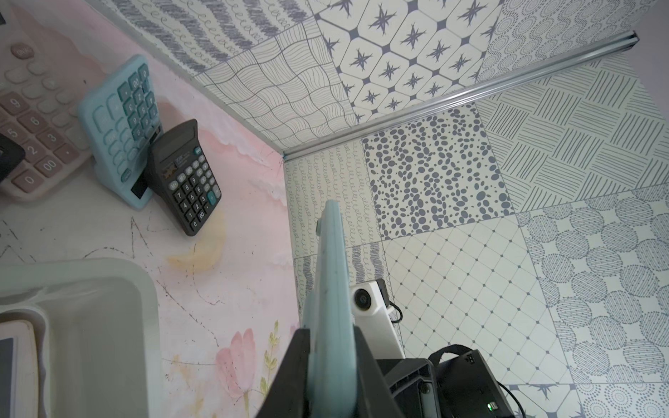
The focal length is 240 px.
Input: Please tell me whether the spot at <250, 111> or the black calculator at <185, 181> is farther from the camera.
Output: the spot at <250, 111>
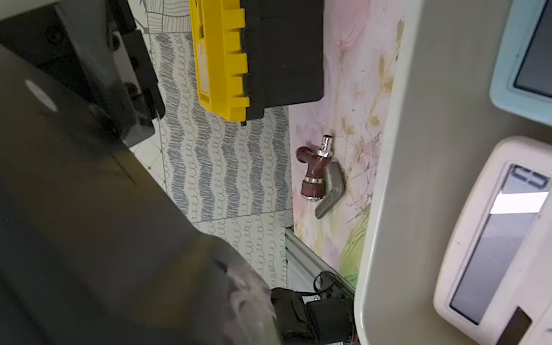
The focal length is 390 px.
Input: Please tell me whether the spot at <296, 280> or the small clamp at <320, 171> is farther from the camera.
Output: the spot at <296, 280>
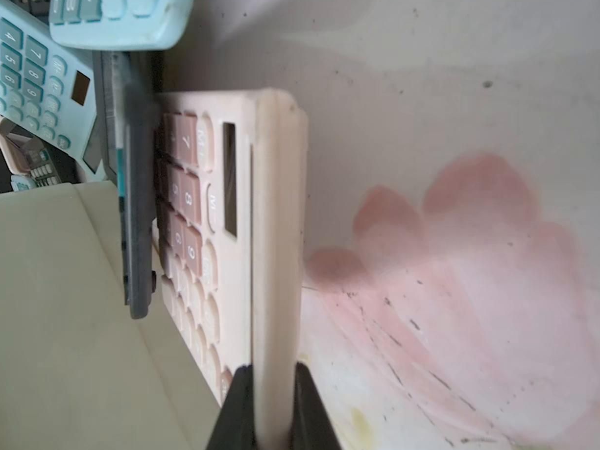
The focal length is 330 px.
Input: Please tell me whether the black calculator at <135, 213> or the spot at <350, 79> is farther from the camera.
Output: the black calculator at <135, 213>
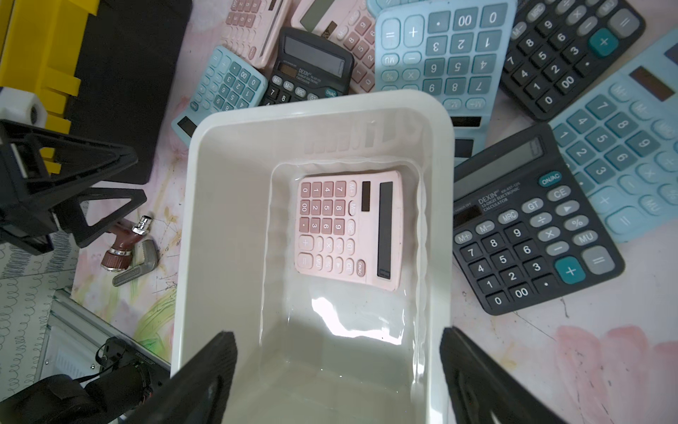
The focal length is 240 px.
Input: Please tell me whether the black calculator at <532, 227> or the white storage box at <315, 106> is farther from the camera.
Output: the black calculator
